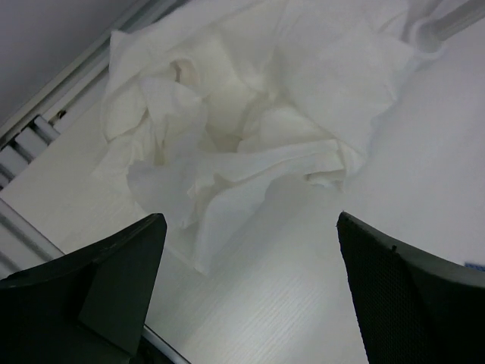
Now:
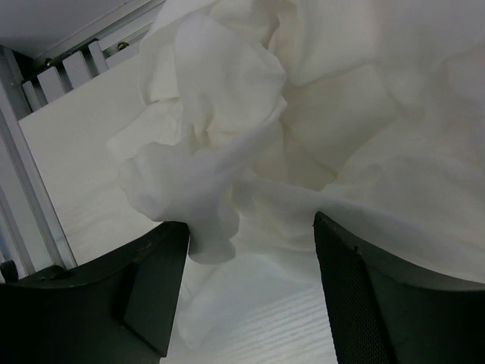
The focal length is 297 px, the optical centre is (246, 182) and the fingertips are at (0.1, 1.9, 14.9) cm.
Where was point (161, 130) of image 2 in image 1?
[130, 152]
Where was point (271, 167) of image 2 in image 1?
[207, 148]
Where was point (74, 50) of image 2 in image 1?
[22, 127]
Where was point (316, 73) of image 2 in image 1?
[210, 89]
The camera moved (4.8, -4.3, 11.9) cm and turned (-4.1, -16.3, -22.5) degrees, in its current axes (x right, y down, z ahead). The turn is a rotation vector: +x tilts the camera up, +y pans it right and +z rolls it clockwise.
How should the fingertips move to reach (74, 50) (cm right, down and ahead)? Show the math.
In image 1: (22, 127)
Lens distortion: small
Corrected for the turn = (22, 127) rotated by (4.1, 16.3, 22.5) degrees = (164, 57)
Shift in x = 164 − 74 = 90 px
Pixels from centre = 164 − 246 = -82 px
Depth = (focal length × move right − pixels from centre × move ahead) ÷ shift = (297 × 4.8 − (-82) × 11.9) ÷ 90 = (1425.6 − (-975.8)) ÷ 90 = 2401.4 ÷ 90 = 26.7 cm
Right of the camera ≈ -15.6 cm
Down from the camera ≈ -12.1 cm
Offset = (right, down, depth) − fingertips = (-15.6, -12.1, 26.7) − (0.1, 1.9, 14.9) = (-15.7, -14.0, 11.8) cm
Would the fingertips close on that exact spot? no
